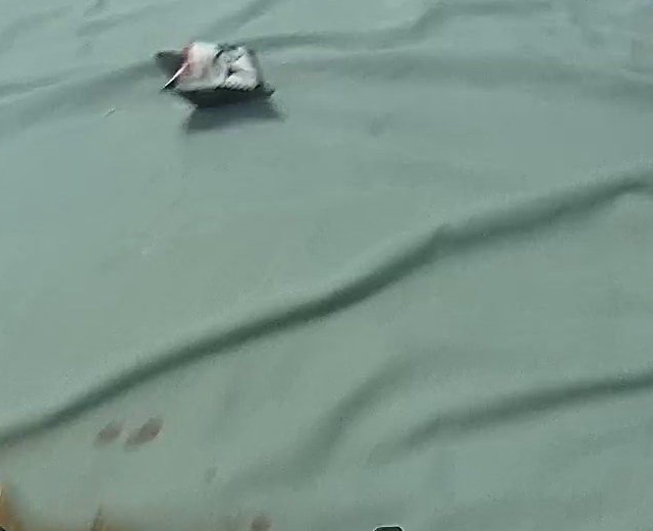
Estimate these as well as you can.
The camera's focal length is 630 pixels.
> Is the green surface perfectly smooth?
No, it's wrinkled.
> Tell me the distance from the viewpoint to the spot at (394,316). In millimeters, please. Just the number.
269
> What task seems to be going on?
Unclear; maybe picking up the small dark-and-white object.
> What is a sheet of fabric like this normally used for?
Covering a surface.
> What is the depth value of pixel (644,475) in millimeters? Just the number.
232
